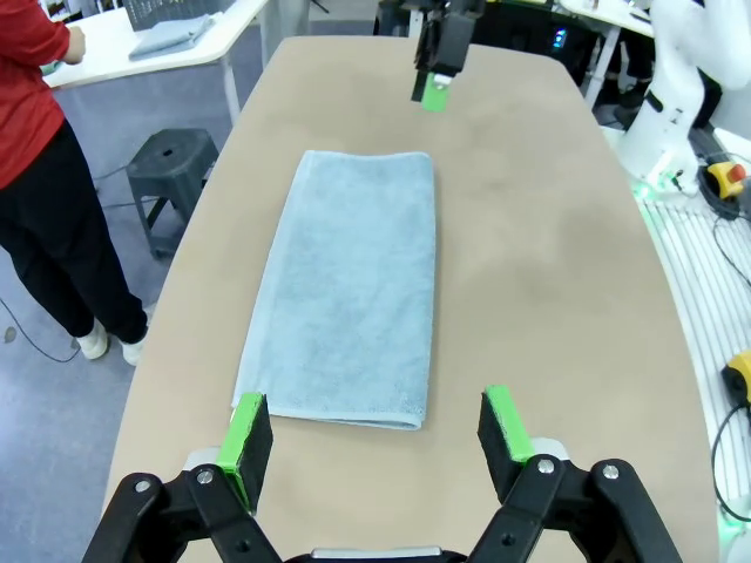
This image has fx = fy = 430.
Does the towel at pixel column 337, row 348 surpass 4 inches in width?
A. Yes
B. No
A
